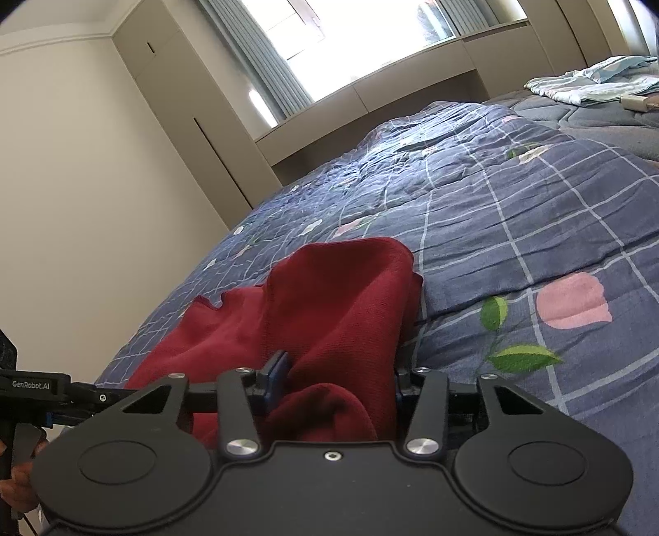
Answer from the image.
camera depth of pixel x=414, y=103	1513 millimetres
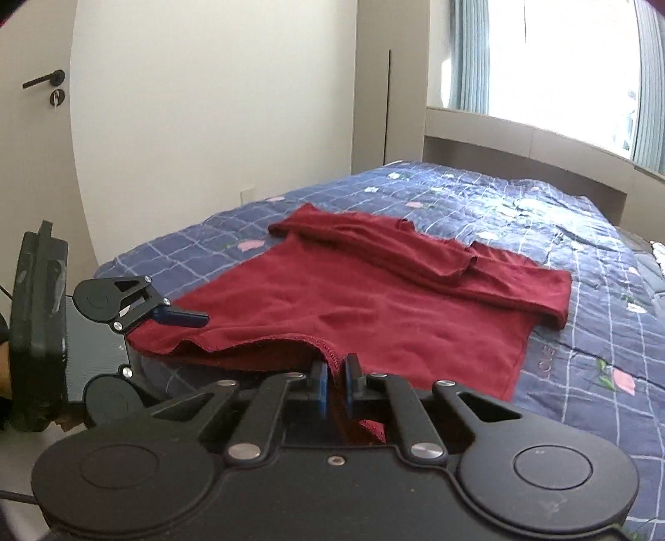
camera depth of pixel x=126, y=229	1074 millimetres
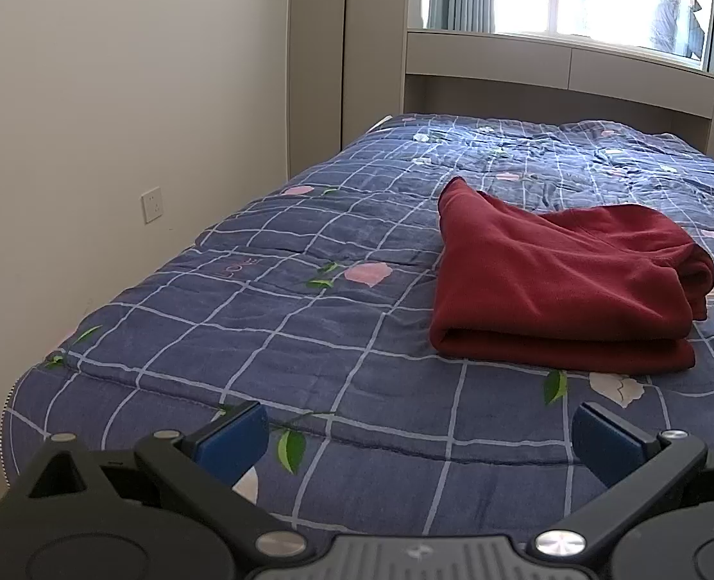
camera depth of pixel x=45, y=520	60 millimetres
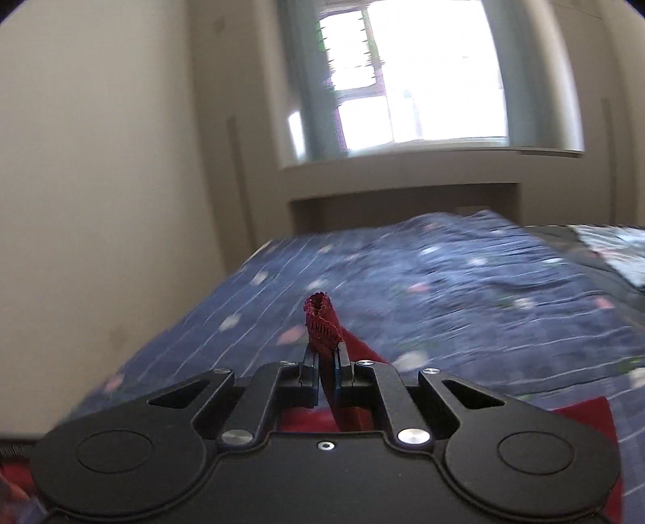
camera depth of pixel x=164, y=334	613 millimetres
